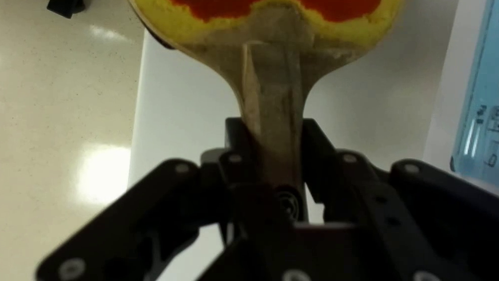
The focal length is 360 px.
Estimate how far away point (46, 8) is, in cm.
115.6
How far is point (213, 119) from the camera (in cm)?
22.6
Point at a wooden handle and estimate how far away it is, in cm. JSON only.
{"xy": [274, 97], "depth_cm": 14.2}
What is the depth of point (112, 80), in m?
1.153
